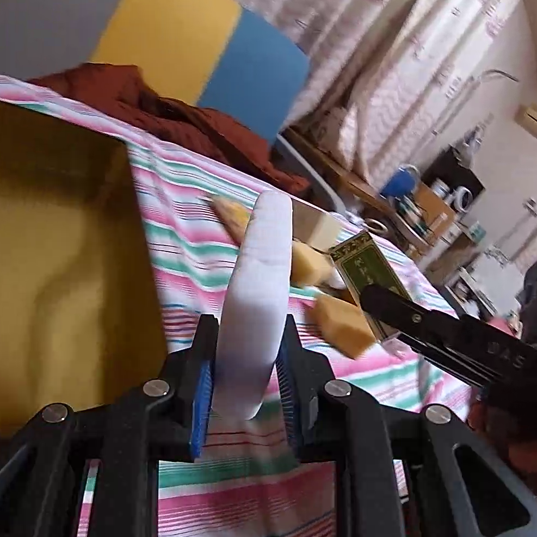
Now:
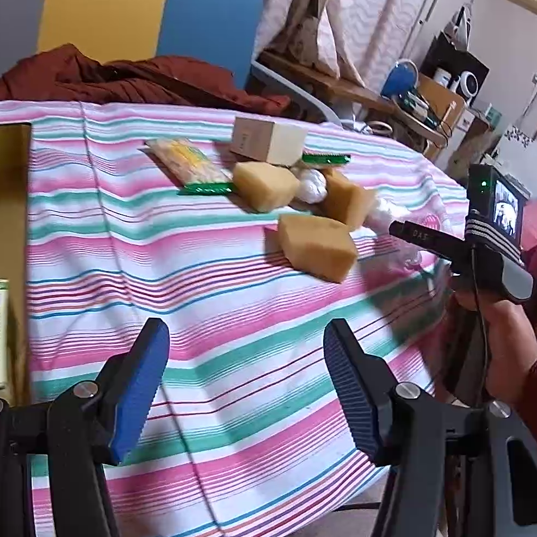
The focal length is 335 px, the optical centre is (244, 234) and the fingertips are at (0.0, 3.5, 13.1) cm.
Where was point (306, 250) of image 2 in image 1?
[340, 328]
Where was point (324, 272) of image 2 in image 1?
[346, 349]
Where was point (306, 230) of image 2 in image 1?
[340, 312]
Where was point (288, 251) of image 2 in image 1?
[324, 326]
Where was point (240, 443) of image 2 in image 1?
[285, 474]
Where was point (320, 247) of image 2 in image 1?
[351, 329]
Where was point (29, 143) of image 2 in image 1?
[125, 162]
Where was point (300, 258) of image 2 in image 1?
[333, 334]
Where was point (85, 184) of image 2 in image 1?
[160, 219]
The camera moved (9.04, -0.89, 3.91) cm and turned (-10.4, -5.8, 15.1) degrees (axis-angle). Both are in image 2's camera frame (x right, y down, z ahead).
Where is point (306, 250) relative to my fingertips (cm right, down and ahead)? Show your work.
Same point in image 1: (340, 328)
Lens distortion: too large to triangulate
Depth by eye ~ 28.5 cm
Right of the camera = (x - centre x) * depth / focal length = (306 - 244) * 28.5 / 335 = 5.3 cm
Down from the camera = (y - centre y) * depth / focal length = (250 - 234) * 28.5 / 335 = 1.4 cm
From the fingertips = (right, down, depth) - fingertips = (5.3, 1.4, 28.5) - (0.0, 3.5, 13.1) = (5.3, -2.1, 15.4) cm
Would closing now pinch that exact spot? no
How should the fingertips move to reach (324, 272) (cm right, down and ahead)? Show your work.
Same point in image 1: (346, 349)
Lens distortion: too large to triangulate
Depth by eye ~ 29.3 cm
Right of the camera = (x - centre x) * depth / focal length = (324 - 244) * 29.3 / 335 = 7.0 cm
Down from the camera = (y - centre y) * depth / focal length = (272 - 234) * 29.3 / 335 = 3.3 cm
From the fingertips = (right, down, depth) - fingertips = (7.0, 3.3, 29.3) - (0.0, 3.5, 13.1) = (7.0, -0.2, 16.2) cm
Would closing now pinch that exact spot? no
